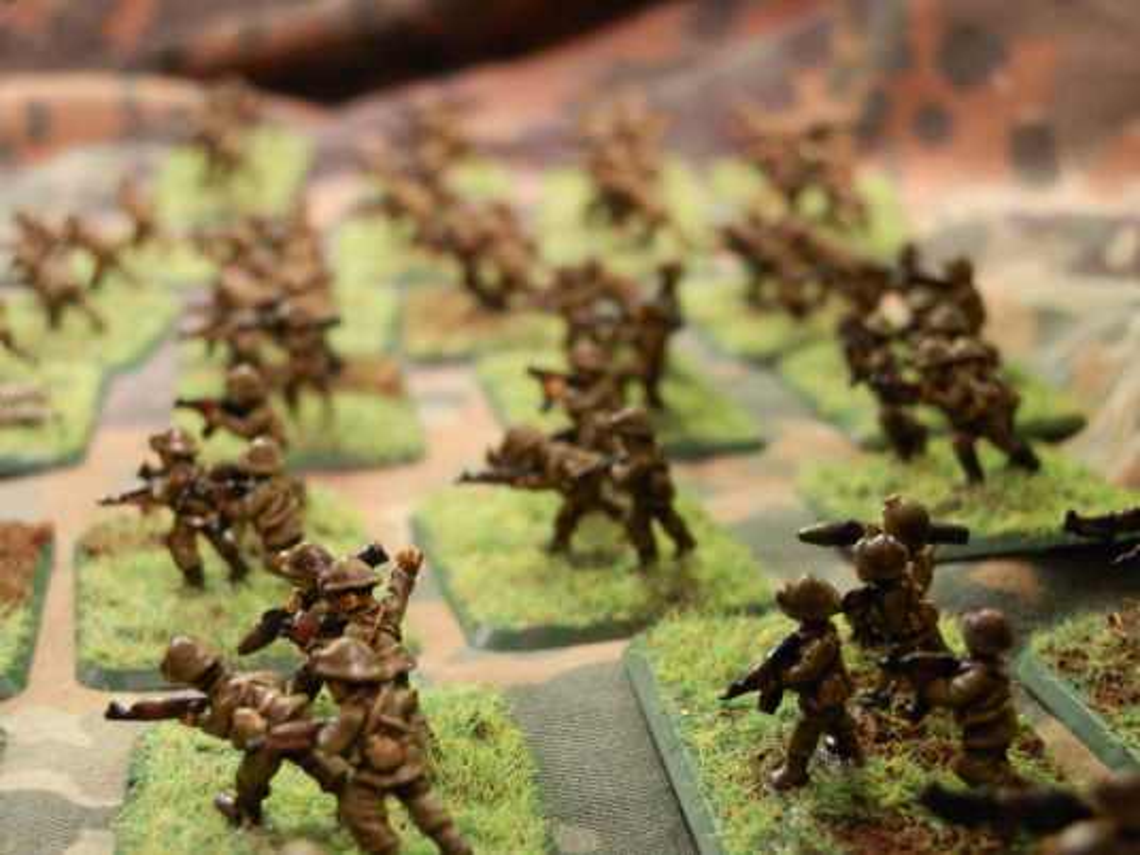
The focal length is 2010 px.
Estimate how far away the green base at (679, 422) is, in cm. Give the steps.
Opposite edges: (486, 396), (745, 410)
Physical size ≈ 3.6 cm
Apparent size = √((745 − 486)² + (410 − 396)²) = 259 px
Depth = focal length × physical size ÷ apparent size = 2010 × 3.6 ÷ 259 = 27.9 cm
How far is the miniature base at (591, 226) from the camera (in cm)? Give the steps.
Opposite edges: (535, 227), (711, 215)
Physical size ≈ 3.4 cm
Apparent size = √((711 − 535)² + (227 − 215)²) = 176 px
Depth = focal length × physical size ÷ apparent size = 2010 × 3.4 ÷ 176 = 38.8 cm
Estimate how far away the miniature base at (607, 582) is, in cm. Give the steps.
Opposite edges: (430, 566), (762, 569)
Physical size ≈ 3.6 cm
Apparent size = √((762 − 430)² + (569 − 566)²) = 332 px
Depth = focal length × physical size ÷ apparent size = 2010 × 3.6 ÷ 332 = 21.8 cm
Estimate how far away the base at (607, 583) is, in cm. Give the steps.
Opposite edges: (430, 567), (761, 567)
Physical size ≈ 3.6 cm
Apparent size = 761 − 430 = 331 px
Depth = focal length × physical size ÷ apparent size = 2010 × 3.6 ÷ 331 = 21.9 cm
